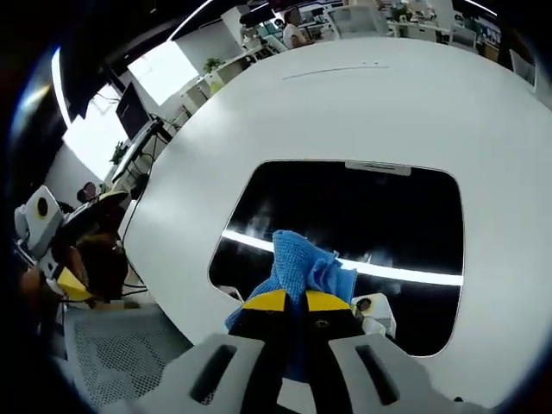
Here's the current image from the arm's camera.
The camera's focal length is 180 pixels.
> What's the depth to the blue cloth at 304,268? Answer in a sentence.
Its depth is about 10.4 centimetres.
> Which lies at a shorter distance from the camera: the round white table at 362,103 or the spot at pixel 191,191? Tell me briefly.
The round white table at 362,103, I think.
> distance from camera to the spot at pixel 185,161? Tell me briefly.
36.8 centimetres, roughly.
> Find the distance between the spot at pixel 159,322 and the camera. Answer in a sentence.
It's roughly 16.4 centimetres from the lens.
